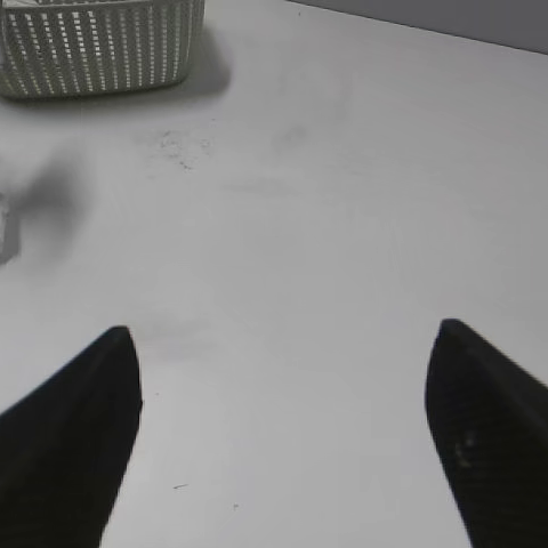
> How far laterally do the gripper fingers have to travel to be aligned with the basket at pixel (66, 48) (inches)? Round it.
7 left
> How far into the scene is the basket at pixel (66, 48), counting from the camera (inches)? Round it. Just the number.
17
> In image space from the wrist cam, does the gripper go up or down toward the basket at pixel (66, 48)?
up
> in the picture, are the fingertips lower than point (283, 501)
no
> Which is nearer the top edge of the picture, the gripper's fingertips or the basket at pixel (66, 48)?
the basket at pixel (66, 48)
